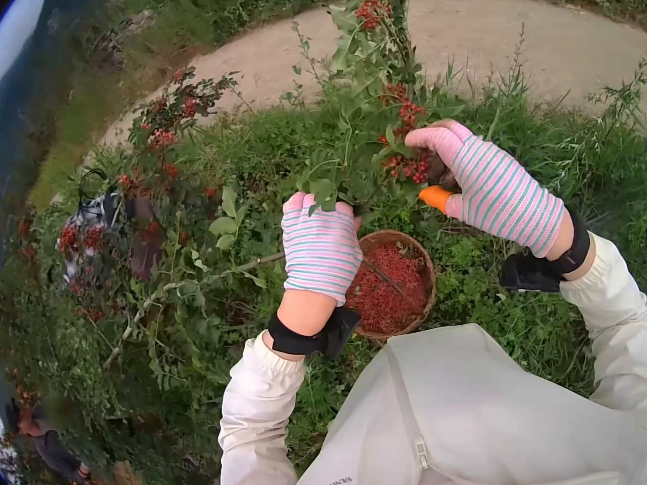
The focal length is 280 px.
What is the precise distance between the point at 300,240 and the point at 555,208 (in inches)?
9.70

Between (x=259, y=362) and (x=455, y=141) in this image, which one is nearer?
(x=455, y=141)

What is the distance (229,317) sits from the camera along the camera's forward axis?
140.0 cm

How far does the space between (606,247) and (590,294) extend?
52 mm

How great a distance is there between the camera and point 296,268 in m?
0.298

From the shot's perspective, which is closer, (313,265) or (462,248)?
(313,265)

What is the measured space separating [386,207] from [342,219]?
0.881 metres

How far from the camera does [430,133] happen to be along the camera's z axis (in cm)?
20.9

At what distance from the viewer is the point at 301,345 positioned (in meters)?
0.291

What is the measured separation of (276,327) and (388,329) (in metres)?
0.956

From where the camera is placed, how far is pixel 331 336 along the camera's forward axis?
0.996 ft

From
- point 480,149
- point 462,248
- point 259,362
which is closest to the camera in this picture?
point 480,149

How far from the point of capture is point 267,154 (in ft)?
4.473

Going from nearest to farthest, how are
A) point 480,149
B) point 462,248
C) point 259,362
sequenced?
1. point 480,149
2. point 259,362
3. point 462,248

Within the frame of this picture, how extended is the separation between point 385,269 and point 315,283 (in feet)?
3.044

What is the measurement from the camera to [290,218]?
30.4 centimetres

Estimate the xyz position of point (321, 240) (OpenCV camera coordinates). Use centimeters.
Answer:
(-0.2, -0.2, 28.7)

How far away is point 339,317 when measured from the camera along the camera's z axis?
0.309 meters

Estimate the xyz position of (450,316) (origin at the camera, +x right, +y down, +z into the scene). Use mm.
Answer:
(556, 332, 1140)

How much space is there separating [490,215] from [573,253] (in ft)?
0.289

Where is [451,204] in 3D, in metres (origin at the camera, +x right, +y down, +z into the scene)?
(0.115, -0.035, 0.236)

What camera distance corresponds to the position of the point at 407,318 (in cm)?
113.8
